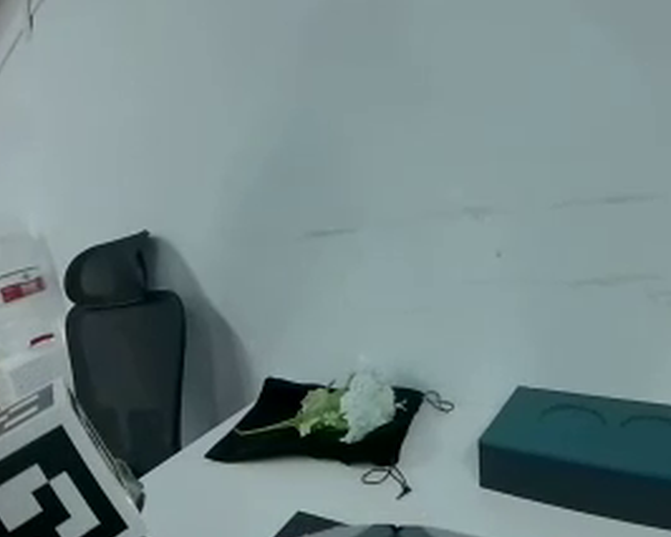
Please report the distance between the lens and the spot at 583,99.
(a) 419 mm
(b) 848 mm
(c) 1716 mm
(d) 3470 mm
a

Please report the distance between the lens and the spot at 571,76.
(a) 817 mm
(b) 423 mm
b

Please report the distance between the lens and the spot at 500,462.
(a) 914 mm
(b) 349 mm
(c) 1479 mm
(d) 565 mm
b

Please report the distance between the lens and the spot at 523,394.
(a) 140 mm
(b) 249 mm
(c) 788 mm
(d) 443 mm
d

Please report the distance between the lens and the spot at 495,36.
(a) 1002 mm
(b) 467 mm
b

Please report the distance between the lens and the spot at 341,356.
(a) 684 mm
(b) 443 mm
(c) 186 mm
(d) 287 mm
a

How far from the camera would you say the spot at 669,124 is?
(a) 207 mm
(b) 364 mm
b

